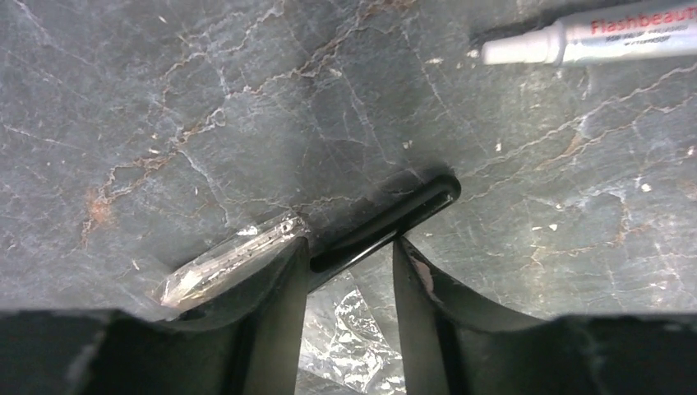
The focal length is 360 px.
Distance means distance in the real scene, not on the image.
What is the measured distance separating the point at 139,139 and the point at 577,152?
157 millimetres

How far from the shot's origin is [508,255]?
0.147 metres

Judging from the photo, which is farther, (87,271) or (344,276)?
(87,271)

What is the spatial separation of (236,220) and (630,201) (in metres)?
0.152

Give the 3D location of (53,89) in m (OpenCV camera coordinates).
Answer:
(-0.108, -0.039, 0.126)

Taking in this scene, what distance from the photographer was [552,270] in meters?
0.149

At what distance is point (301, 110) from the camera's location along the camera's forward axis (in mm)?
119

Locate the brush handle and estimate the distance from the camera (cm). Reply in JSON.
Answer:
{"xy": [393, 220], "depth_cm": 13.5}

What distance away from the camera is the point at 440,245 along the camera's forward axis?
14.8 centimetres

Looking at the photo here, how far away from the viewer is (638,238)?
0.134 meters

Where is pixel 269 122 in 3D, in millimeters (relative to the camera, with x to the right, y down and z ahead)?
(-30, -27, 123)

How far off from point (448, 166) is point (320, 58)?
0.184 ft

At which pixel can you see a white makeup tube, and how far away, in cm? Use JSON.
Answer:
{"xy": [593, 39], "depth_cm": 8.7}

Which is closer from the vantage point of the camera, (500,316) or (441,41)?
(500,316)

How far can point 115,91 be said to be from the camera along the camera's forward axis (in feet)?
0.405

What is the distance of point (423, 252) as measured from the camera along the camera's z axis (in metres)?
0.152

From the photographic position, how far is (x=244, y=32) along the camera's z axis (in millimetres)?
106

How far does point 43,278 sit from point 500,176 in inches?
9.78

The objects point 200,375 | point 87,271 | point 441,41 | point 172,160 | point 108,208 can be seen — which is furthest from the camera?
point 87,271
